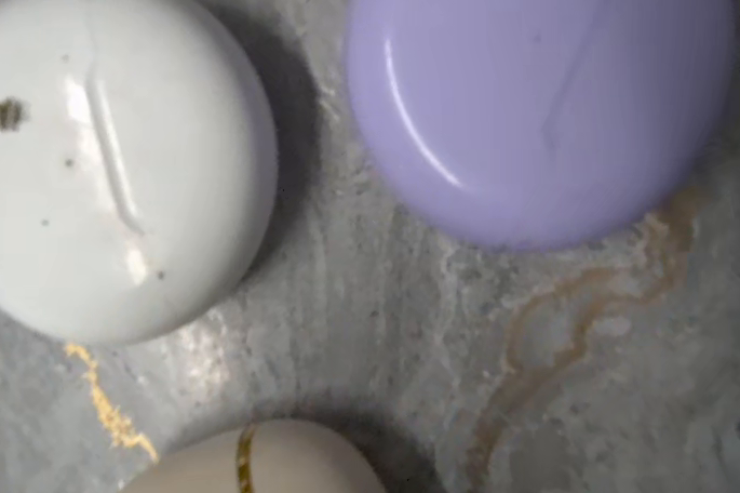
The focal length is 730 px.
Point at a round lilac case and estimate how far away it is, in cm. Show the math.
Pixel: (539, 3)
Edges: (345, 45), (732, 45)
Span in the image = 732 - 345 = 387 px
Physical span ≈ 4.8 cm
Distance from the camera = focal length · physical span / span in the image = 730 · 4.8 / 387 = 9.1 cm
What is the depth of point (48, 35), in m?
0.095
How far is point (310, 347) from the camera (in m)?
0.115
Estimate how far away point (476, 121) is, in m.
0.091
